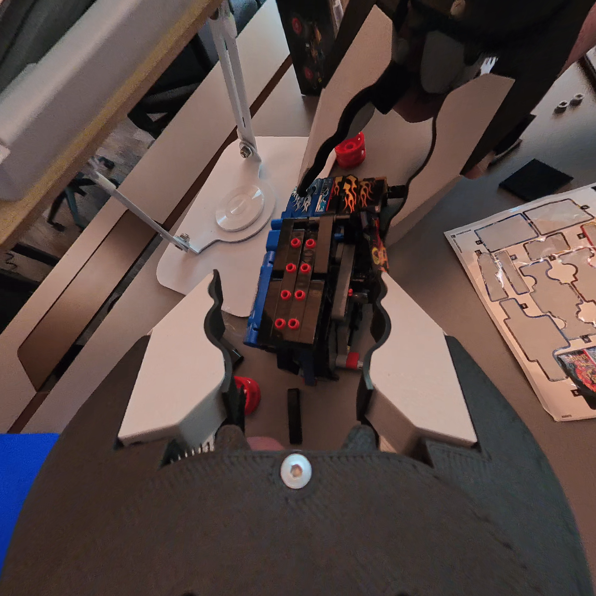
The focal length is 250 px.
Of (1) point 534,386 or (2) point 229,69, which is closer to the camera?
(1) point 534,386

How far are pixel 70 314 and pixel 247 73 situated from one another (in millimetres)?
452

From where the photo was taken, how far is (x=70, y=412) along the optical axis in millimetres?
275

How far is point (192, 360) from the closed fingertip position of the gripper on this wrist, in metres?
0.088

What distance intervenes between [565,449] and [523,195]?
7.00 inches

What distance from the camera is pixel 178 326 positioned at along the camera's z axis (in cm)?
9.2

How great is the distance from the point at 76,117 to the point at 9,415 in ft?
1.269

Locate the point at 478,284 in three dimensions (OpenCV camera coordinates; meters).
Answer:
(0.134, -0.010, 0.186)

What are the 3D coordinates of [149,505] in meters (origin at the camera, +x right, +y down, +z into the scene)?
(-0.027, 0.037, 0.045)

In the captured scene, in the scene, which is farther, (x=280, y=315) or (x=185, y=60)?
(x=185, y=60)

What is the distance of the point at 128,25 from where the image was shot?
0.386ft

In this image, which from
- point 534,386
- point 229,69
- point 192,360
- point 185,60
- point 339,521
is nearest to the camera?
point 339,521

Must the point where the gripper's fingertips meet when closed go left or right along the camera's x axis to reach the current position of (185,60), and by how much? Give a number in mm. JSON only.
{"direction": "left", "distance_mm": 365}

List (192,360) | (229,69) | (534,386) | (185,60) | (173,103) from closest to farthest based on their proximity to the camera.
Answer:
(192,360) < (534,386) < (229,69) < (185,60) < (173,103)

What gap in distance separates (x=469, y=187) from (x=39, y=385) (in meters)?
0.515

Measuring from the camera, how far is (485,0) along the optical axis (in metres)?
0.106

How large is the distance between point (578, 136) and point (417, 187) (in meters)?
0.174

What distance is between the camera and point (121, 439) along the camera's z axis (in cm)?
5.8

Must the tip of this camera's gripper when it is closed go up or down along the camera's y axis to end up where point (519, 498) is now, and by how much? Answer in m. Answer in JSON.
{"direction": "down", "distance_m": 0.055}

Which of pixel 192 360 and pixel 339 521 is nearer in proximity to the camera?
pixel 339 521

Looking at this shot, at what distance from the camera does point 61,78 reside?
0.107 m

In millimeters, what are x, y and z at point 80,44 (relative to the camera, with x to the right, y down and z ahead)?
(-94, -110, 108)

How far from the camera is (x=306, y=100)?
32.9 cm

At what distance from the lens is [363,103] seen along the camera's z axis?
0.509ft

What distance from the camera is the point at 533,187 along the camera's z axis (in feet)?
0.644

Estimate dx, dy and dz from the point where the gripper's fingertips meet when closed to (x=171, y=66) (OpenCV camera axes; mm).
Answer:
(-419, -751, 675)

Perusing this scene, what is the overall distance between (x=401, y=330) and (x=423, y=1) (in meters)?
0.152
